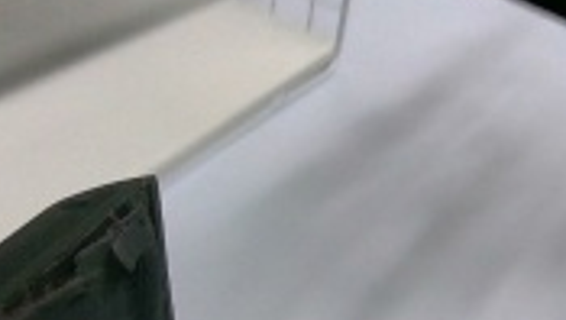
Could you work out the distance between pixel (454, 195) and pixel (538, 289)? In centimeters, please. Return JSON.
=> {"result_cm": 6.6}
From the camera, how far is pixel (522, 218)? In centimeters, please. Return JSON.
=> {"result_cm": 33.6}
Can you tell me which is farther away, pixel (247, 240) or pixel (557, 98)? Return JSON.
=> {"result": "pixel (557, 98)"}
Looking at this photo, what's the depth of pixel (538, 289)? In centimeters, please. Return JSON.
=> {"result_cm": 30.1}
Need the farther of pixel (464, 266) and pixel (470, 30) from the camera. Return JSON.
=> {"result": "pixel (470, 30)"}
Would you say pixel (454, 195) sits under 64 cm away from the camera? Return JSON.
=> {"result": true}
